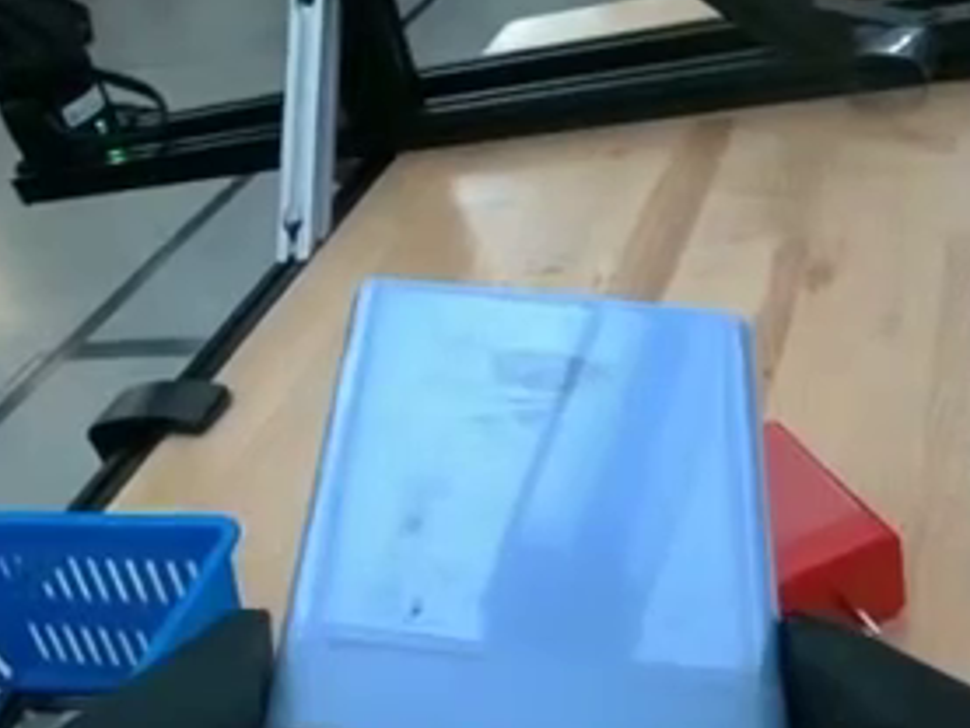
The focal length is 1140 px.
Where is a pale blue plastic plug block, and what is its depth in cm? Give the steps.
Position in the image: (530, 582)
Endpoints: (286, 624), (775, 662)
Size in the image = √((775 - 286)² + (662 - 624)²) = 490 px
Actual size ≈ 4.2 cm
Distance = focal length · actual size / size in the image = 1140 · 4.2 / 490 = 9.8 cm
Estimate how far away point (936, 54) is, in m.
0.47
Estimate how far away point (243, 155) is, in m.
0.66
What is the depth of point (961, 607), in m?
0.27
